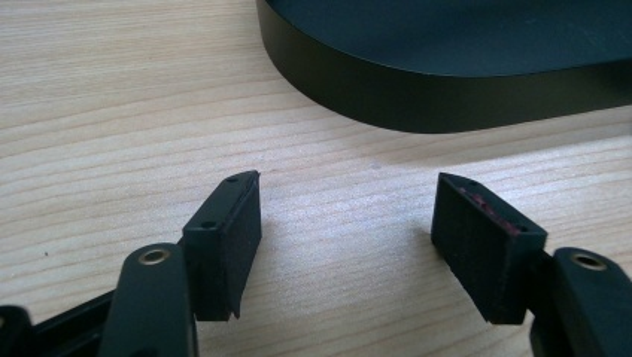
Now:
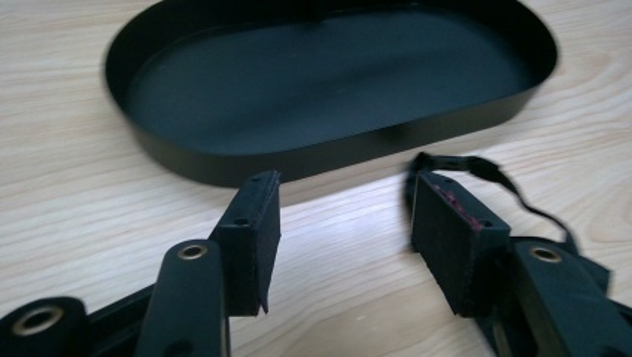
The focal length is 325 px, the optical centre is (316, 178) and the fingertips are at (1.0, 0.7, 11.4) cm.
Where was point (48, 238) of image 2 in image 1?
[181, 168]
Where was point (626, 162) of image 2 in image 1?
out of view
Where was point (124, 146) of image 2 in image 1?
[263, 69]
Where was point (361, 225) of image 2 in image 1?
[590, 198]
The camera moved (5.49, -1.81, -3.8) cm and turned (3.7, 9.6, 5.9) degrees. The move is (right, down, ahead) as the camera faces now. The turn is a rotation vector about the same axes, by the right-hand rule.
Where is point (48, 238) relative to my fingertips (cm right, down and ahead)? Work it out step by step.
Same point in image 1: (181, 168)
Lens distortion: small
Corrected for the turn = (181, 168) rotated by (-3.7, -9.6, -5.9) degrees = (112, 207)
Parallax in x = 112 - 48 = 64 px
Pixels from centre = 112 - 316 = -204 px
Depth = (focal length * move right - pixels from centre * move ahead) / parallax = (325 * 5.49 - (-204) * (-3.8)) / 64 = (1784.25 - 775.2) / 64 = 1009.05 / 64 = 15.8 cm
Right of the camera = (x - centre x) * depth / focal length = (48 - 316) * 15.8 / 325 = -13.0 cm
Down from the camera = (y - centre y) * depth / focal length = (238 - 178) * 15.8 / 325 = 2.9 cm
Offset = (right, down, depth) - fingertips = (-13.0, 2.9, 15.8) - (1.0, 0.7, 11.4) = (-14.0, 2.2, 4.4) cm
Is that point where the fingertips would close? no
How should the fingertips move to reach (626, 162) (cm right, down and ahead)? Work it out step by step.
Same point in image 1: out of view, so can't triangulate
Estimated depth ~ 20.5 cm
Right of the camera ~ 19.8 cm
Down from the camera ~ -1.0 cm
Offset = (right, down, depth) - fingertips = (19.8, -1.0, 20.5) - (1.0, 0.7, 11.4) = (18.8, -1.7, 9.1) cm
Is that point where the fingertips would close? no
